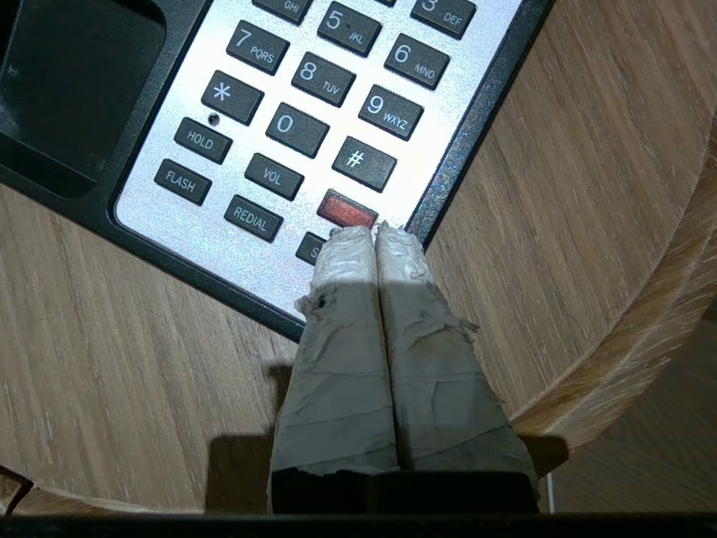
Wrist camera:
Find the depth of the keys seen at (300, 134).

The camera is 12.8 cm from the keys seen at (300, 134).

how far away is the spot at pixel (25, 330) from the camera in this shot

I'd estimate 15.3 cm.

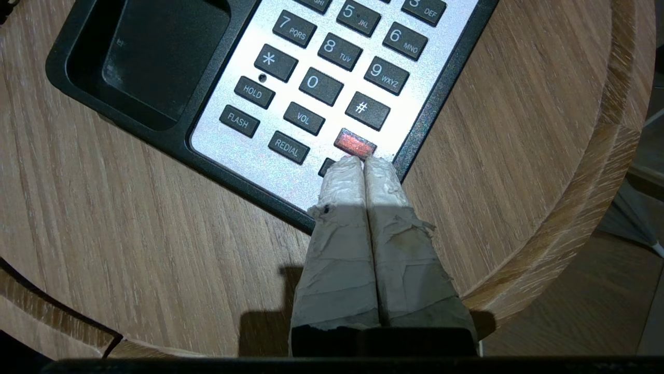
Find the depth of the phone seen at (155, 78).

The camera is 14.0 cm from the phone seen at (155, 78).

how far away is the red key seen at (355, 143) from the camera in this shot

I'd estimate 12.7 cm.

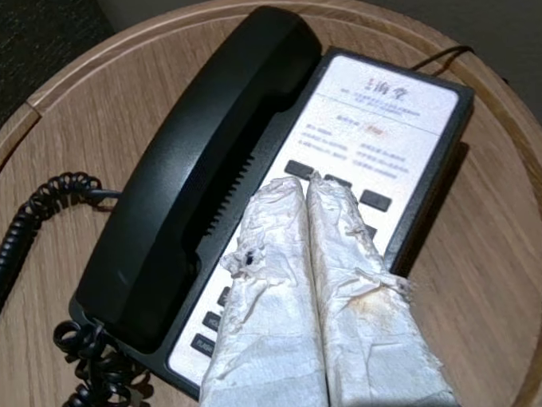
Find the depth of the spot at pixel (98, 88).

The camera is 36.4 cm from the spot at pixel (98, 88).

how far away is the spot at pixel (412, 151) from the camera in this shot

I'd estimate 26.8 cm.

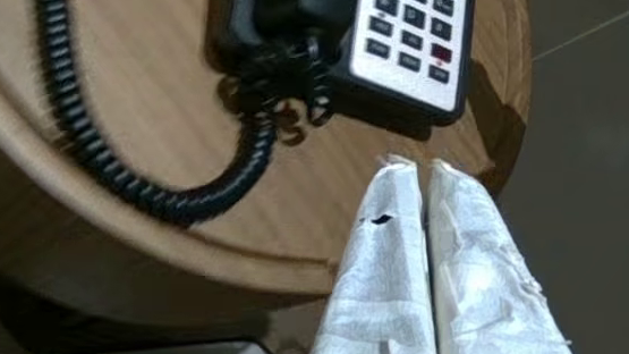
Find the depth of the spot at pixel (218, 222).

The camera is 35.4 cm from the spot at pixel (218, 222).

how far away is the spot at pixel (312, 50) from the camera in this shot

I'd estimate 35.7 cm.

